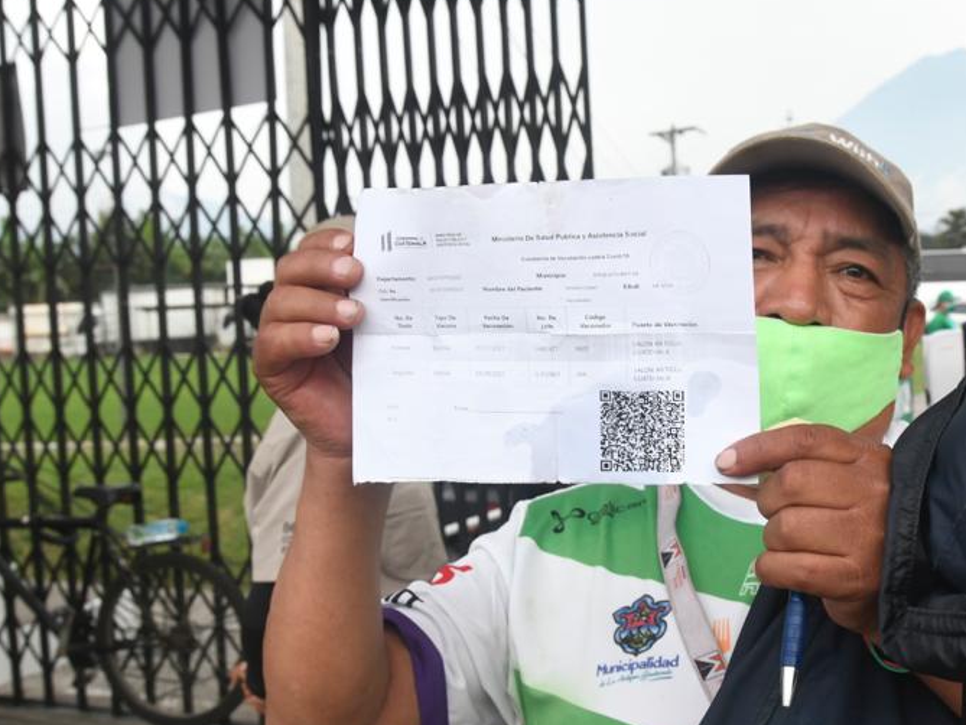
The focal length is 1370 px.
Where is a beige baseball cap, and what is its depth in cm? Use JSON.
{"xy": [830, 162], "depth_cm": 130.8}
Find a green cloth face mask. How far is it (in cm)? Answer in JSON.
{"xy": [826, 373], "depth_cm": 118.4}
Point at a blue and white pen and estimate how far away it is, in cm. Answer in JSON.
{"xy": [792, 644], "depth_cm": 104.4}
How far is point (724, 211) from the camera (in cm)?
107.2
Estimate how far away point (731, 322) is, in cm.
108.1
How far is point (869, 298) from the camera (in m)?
1.333
